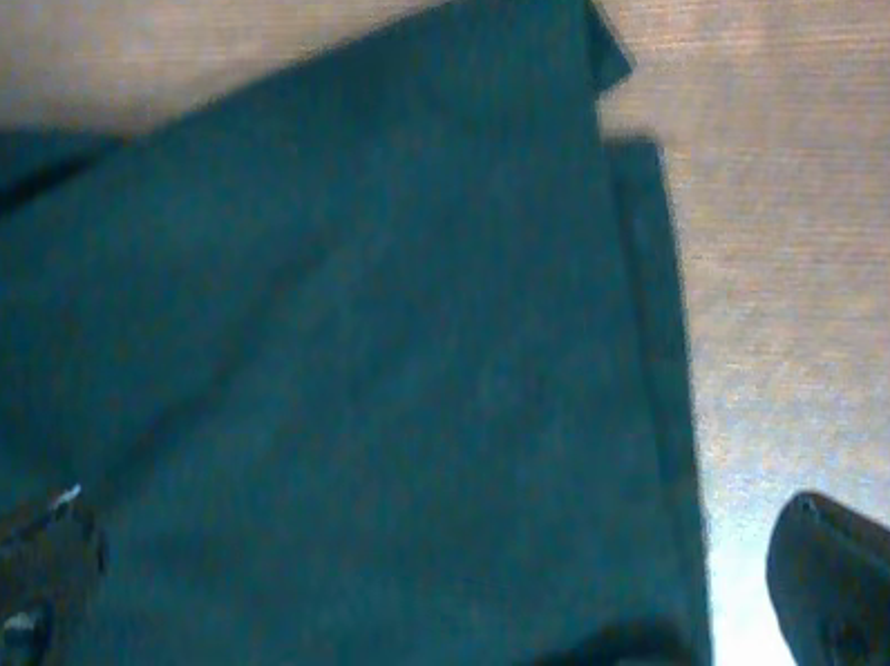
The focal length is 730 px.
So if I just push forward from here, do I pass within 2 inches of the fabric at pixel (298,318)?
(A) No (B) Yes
(A) No
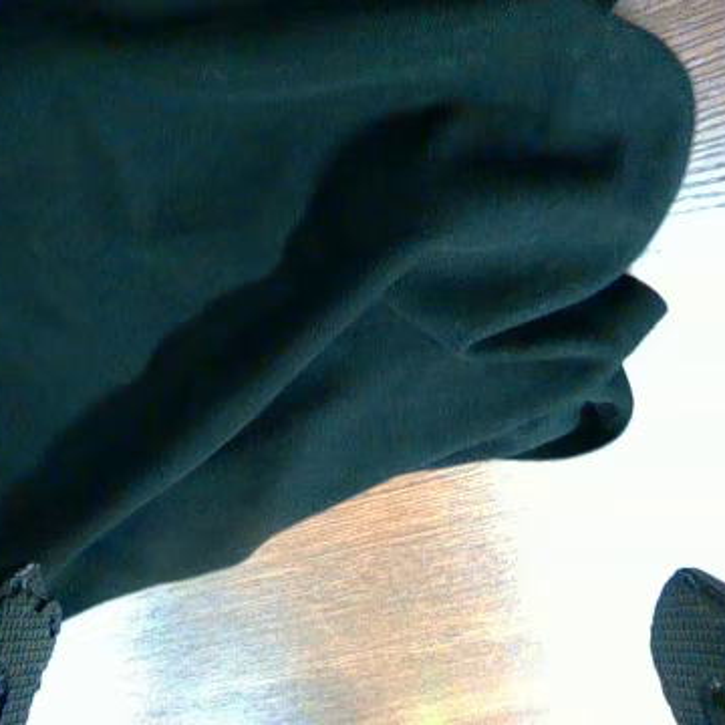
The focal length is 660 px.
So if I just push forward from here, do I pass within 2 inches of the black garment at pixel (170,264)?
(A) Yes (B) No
(B) No
